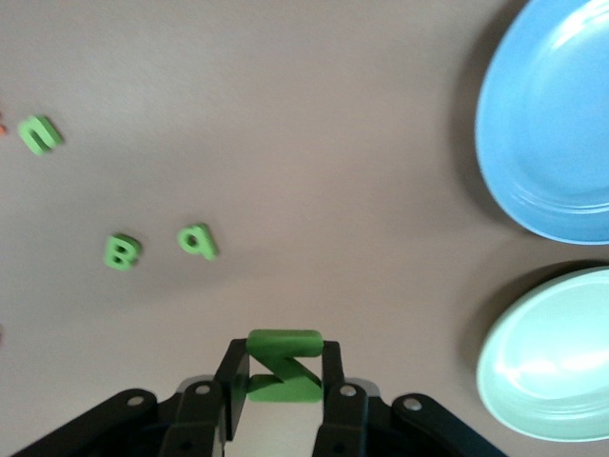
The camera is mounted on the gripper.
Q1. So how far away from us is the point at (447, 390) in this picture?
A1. 37.7cm

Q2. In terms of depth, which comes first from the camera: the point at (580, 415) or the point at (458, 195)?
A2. the point at (458, 195)

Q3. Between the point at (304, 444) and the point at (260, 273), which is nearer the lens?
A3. the point at (260, 273)

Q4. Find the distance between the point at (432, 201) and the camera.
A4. 29.3cm

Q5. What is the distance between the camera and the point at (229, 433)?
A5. 12.9cm

